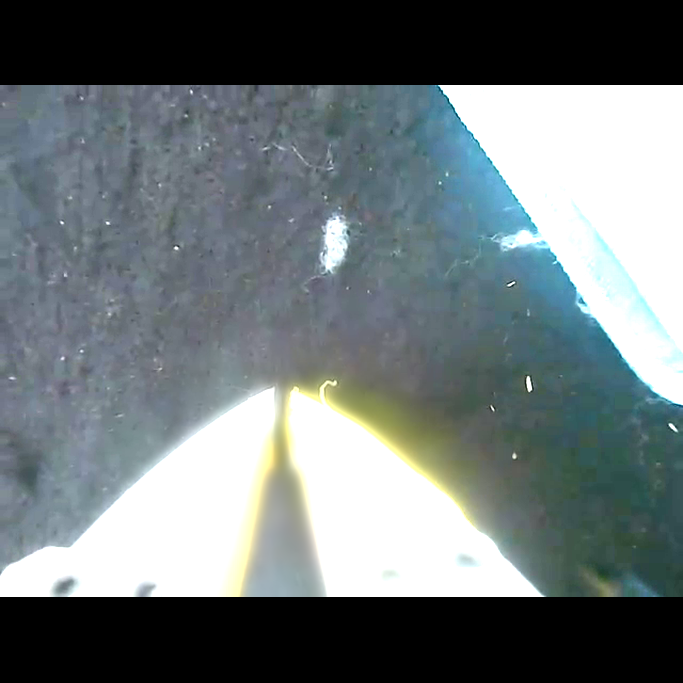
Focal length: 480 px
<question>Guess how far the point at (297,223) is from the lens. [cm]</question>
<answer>15.1 cm.</answer>
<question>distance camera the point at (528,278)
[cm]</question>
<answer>14.4 cm.</answer>
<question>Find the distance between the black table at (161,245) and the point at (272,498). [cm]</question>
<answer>8.6 cm.</answer>
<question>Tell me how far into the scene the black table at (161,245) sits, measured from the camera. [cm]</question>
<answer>15.5 cm.</answer>
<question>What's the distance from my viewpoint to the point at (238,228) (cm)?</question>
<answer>15.3 cm.</answer>
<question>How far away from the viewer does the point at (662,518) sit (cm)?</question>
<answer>13.4 cm.</answer>
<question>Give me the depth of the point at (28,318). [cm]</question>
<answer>15.6 cm.</answer>
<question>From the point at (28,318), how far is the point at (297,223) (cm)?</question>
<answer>9.2 cm.</answer>
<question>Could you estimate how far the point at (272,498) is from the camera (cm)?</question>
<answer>14.3 cm.</answer>
